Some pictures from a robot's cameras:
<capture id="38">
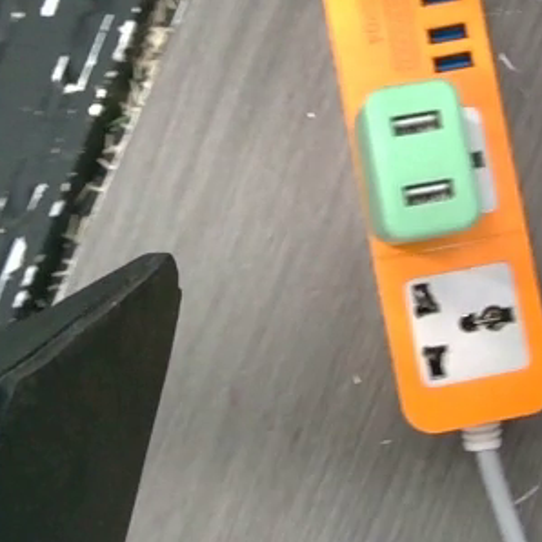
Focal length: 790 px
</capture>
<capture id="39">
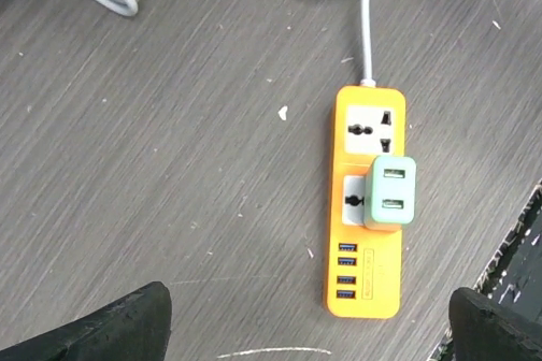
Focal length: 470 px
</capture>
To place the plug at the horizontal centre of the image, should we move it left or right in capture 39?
left
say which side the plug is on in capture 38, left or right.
right
